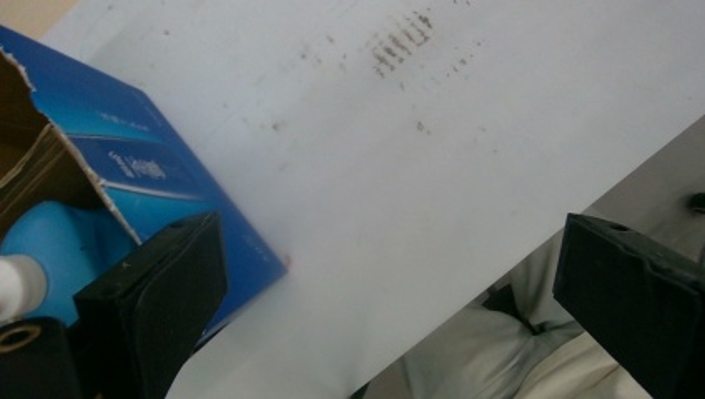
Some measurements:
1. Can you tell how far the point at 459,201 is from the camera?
approximately 13.8 inches
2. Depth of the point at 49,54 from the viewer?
approximately 10.3 inches
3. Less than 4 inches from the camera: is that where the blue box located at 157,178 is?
no
